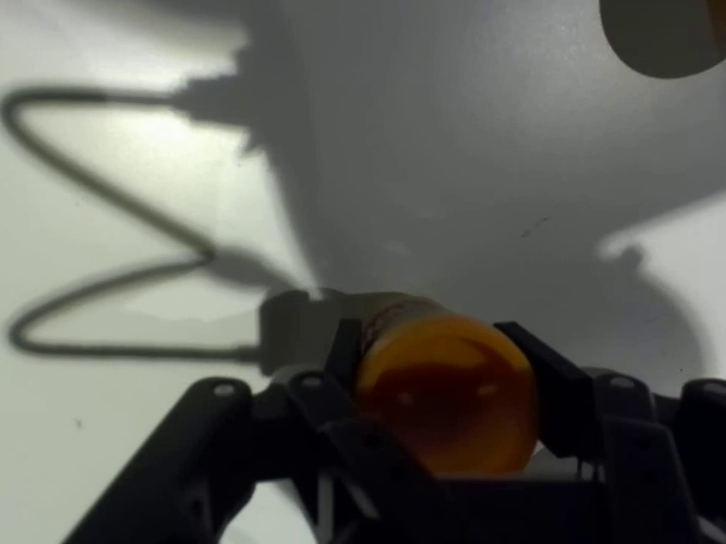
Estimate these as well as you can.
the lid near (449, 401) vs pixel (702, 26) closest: The lid near (449, 401).
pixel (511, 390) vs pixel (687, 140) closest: Pixel (511, 390).
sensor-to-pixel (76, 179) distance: 175 millimeters.
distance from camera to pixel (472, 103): 186 millimeters.
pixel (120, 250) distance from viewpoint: 184 millimeters.
